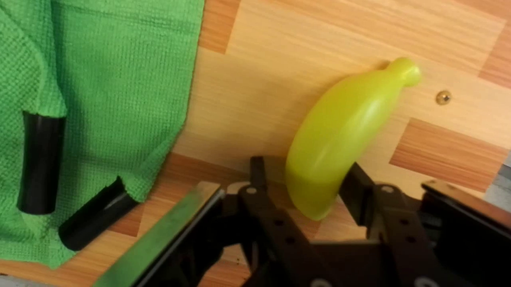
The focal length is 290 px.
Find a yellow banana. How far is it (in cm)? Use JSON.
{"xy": [339, 131], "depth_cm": 13.4}
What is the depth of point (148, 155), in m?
0.166
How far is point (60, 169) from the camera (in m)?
0.164
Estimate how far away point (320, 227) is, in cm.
18.4
